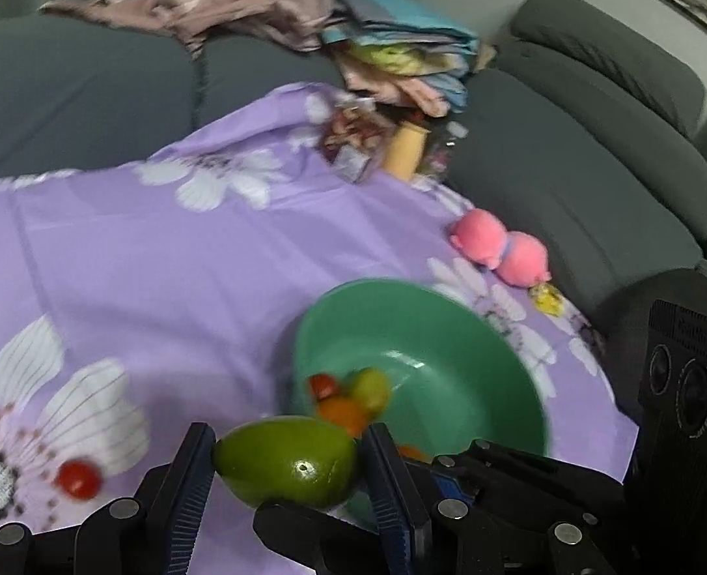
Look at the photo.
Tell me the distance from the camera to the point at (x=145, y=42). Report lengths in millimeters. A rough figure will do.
443 mm
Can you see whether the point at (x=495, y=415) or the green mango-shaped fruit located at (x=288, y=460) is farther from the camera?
the point at (x=495, y=415)
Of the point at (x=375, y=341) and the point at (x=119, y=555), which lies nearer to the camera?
the point at (x=119, y=555)
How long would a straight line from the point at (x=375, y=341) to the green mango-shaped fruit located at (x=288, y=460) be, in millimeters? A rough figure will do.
255 mm
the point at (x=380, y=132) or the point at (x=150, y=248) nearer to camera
the point at (x=150, y=248)
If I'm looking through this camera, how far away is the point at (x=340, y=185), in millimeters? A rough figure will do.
556 mm
